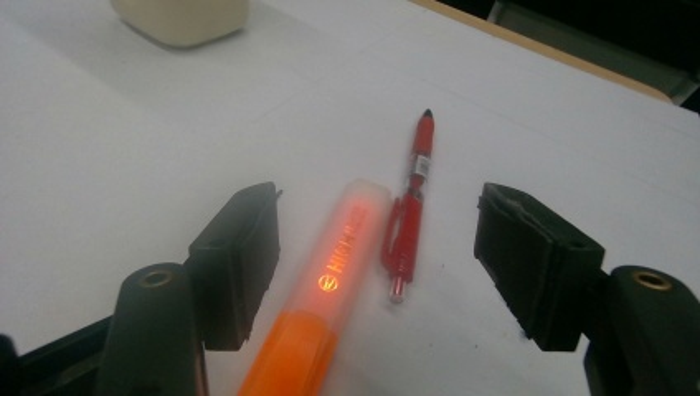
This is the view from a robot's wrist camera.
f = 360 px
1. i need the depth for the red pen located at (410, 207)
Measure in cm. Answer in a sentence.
In camera coordinates, the red pen located at (410, 207) has a depth of 18 cm.
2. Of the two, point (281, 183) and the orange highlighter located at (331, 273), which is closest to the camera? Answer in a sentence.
Between point (281, 183) and the orange highlighter located at (331, 273), the one that comes first in depth is the orange highlighter located at (331, 273).
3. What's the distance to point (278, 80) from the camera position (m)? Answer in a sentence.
Point (278, 80) sits 0.25 m from the camera.
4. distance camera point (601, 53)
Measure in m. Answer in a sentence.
From where the picture was taken, point (601, 53) is about 1.39 m away.
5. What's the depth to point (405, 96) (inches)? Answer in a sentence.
Relative to the camera, point (405, 96) sits at a depth of 11 in.
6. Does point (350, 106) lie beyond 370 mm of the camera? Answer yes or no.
no
